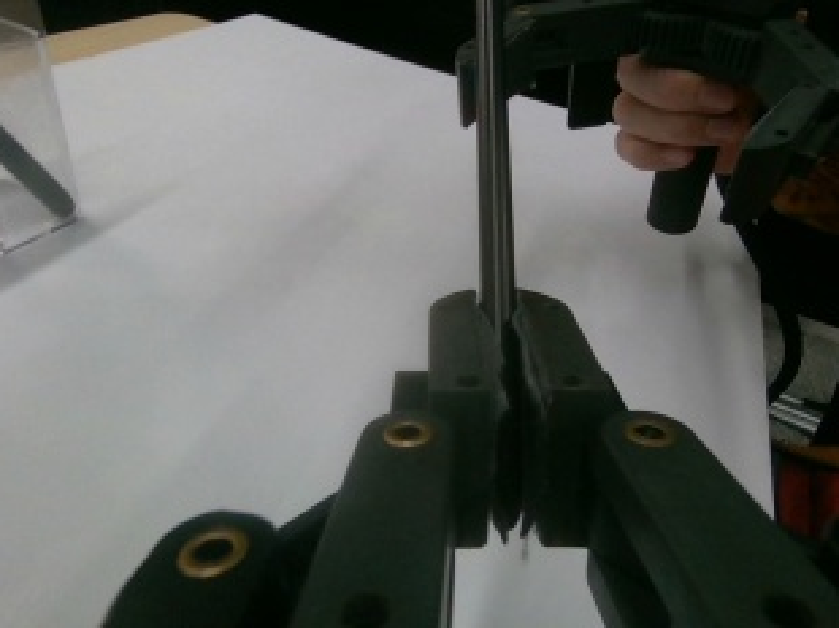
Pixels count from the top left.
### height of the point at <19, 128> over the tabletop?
5.3 centimetres.

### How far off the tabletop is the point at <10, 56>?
8.1 centimetres.

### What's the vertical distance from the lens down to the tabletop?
17.7 centimetres.

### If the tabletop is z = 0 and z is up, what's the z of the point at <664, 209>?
5.7 centimetres.

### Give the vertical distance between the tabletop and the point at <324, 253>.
0.0 centimetres.

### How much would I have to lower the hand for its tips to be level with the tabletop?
10.2 centimetres.

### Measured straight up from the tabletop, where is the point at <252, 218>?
0.0 centimetres.

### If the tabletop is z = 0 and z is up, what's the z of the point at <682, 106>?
11.1 centimetres.

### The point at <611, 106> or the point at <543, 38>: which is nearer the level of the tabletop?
The point at <611, 106>.

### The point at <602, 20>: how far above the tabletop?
13.6 centimetres.

